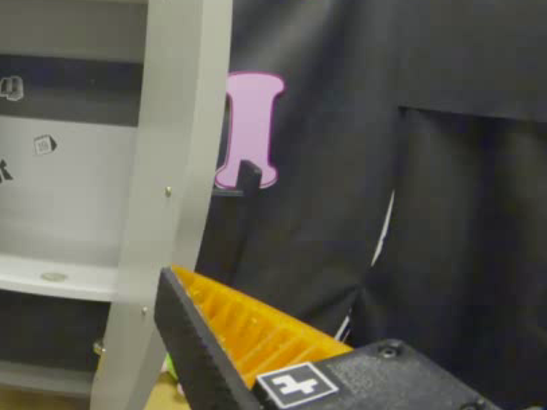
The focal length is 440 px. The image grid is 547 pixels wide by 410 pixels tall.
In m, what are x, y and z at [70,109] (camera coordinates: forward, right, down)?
(0.360, -0.188, -0.101)

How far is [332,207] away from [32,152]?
1.305 feet

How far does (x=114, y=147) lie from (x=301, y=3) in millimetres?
321

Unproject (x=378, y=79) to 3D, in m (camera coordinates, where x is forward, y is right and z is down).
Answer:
(0.573, 0.158, -0.176)

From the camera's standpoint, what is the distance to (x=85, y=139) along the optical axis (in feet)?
1.234

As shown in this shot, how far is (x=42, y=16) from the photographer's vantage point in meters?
0.301

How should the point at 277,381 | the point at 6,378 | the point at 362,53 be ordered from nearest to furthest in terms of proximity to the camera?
1. the point at 277,381
2. the point at 6,378
3. the point at 362,53

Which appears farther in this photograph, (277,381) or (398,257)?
(398,257)

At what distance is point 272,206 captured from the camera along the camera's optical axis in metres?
0.568

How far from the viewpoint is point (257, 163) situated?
0.539 m

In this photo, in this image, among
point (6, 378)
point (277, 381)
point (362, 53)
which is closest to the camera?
point (277, 381)

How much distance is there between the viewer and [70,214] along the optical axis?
396 millimetres

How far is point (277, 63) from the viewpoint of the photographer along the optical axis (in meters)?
0.512

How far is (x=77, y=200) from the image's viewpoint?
1.293ft

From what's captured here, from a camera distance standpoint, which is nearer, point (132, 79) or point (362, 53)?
point (132, 79)

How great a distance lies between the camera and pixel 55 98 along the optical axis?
350mm

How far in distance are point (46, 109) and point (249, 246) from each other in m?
0.333

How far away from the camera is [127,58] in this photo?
1.174ft

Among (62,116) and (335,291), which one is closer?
(62,116)

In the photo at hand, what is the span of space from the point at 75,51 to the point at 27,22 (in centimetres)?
5.6

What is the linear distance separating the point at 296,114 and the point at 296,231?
6.77 inches

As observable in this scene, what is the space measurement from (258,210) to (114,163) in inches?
8.77

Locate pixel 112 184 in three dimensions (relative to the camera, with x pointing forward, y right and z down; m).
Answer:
(0.401, -0.158, -0.022)
